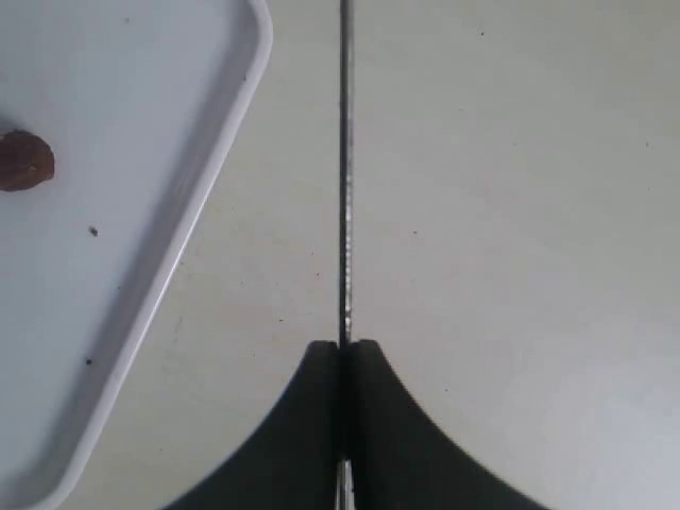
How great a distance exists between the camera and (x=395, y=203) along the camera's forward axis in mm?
256

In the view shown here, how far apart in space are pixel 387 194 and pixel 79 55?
0.15 m

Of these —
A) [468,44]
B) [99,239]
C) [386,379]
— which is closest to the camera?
[386,379]

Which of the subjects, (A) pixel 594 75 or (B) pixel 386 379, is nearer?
(B) pixel 386 379

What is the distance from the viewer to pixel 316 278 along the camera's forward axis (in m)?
0.25

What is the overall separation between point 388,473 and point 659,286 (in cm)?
26.8

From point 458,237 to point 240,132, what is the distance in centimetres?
11.8

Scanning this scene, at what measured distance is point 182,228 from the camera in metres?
0.23

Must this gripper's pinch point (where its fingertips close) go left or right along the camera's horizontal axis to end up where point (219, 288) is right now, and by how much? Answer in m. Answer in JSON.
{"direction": "left", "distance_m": 0.057}

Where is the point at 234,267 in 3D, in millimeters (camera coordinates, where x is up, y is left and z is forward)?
(-15, 48, 243)

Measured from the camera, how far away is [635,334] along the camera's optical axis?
277 millimetres

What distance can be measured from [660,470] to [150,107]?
317mm

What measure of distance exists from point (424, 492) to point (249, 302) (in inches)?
7.49

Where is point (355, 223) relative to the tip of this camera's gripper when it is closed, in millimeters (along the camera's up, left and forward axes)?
(39, -7, 133)

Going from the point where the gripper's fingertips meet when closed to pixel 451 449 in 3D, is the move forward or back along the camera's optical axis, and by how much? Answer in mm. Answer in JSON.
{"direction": "back", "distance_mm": 48}

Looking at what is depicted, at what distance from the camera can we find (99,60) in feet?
0.76

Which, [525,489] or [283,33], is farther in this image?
[525,489]

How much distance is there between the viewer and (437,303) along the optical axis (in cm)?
26.0

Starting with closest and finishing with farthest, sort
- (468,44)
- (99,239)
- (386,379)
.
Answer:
(386,379) < (99,239) < (468,44)

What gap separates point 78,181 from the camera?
230 millimetres

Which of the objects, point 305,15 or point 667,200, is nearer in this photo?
point 305,15

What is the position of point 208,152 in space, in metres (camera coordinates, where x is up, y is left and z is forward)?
(0.037, 0.058, 0.236)

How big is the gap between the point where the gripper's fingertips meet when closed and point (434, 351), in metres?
0.15

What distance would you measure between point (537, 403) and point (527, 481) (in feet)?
0.13

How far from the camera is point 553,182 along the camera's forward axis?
0.884 ft

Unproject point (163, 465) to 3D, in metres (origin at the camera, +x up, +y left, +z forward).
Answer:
(-0.105, 0.079, 0.239)

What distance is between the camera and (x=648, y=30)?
27.8 cm
